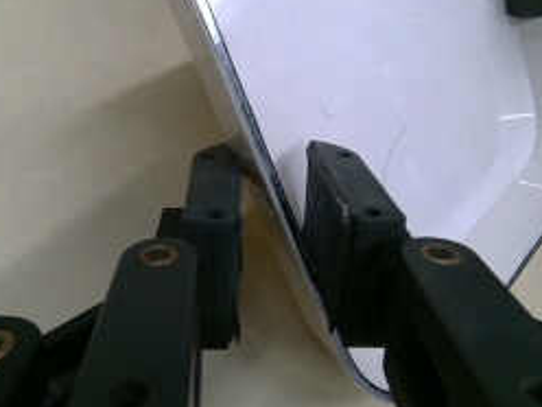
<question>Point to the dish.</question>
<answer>390,42</answer>
